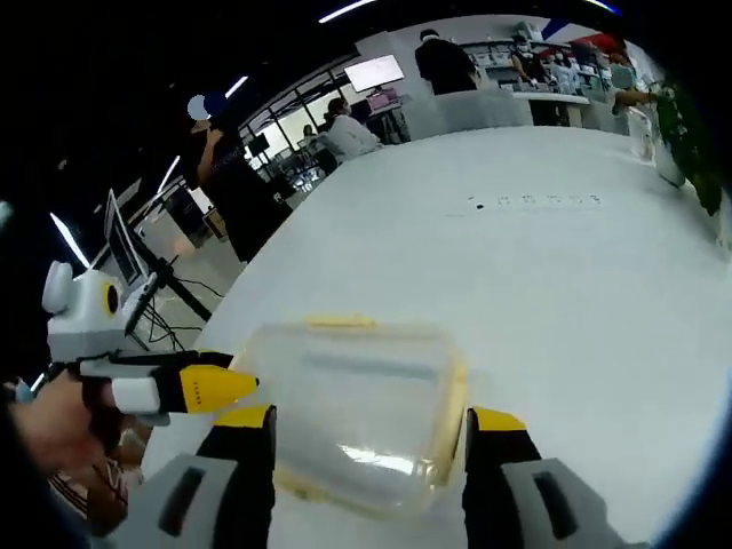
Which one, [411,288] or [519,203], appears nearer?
[411,288]

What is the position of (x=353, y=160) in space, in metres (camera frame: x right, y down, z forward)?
(-0.056, -0.553, 0.913)

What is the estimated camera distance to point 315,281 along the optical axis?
35.5 cm

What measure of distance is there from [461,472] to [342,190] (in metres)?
0.67

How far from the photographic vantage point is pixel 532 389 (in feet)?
0.46

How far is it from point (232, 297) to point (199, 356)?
0.994ft

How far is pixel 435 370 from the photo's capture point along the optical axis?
184 mm

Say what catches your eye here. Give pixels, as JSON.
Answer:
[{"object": "container", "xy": [360, 419]}]

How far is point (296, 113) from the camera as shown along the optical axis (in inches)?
157.09

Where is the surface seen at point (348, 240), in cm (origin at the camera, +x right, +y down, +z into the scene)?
(-3.2, -8.5, 40.2)

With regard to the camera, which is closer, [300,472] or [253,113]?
[300,472]

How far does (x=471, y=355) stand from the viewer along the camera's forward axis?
7.30 inches

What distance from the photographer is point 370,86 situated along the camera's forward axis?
191.6 centimetres

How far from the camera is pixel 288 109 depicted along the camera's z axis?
390.5cm

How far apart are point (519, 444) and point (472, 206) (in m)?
0.35

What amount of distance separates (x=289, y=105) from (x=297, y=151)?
3.808ft

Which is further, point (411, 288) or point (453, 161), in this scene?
point (453, 161)

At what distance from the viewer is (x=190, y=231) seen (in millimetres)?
4502
